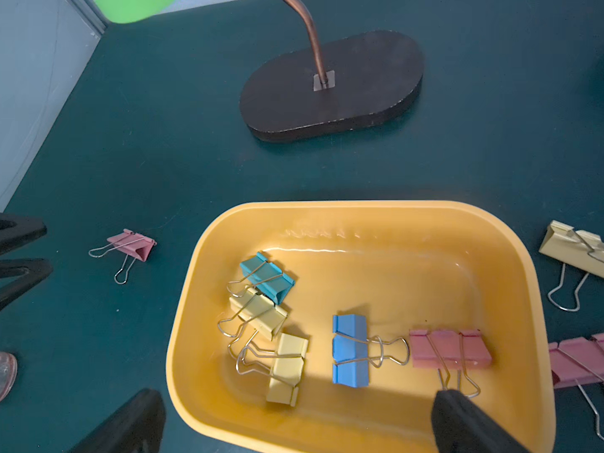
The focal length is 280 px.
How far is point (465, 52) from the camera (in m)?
0.336
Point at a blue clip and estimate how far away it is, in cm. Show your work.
Location: (263, 274)
Edges: (240, 263), (289, 290)
Apparent size = √((289 − 240)² + (290 − 263)²) = 56 px
Real size ≈ 5.6 cm
Distance from the camera = focal length × real size ÷ apparent size = 280 × 5.6 ÷ 56 = 28.0 cm
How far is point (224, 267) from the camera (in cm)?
27.7
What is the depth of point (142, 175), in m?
0.404
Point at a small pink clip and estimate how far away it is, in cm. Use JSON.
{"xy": [131, 242], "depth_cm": 34.9}
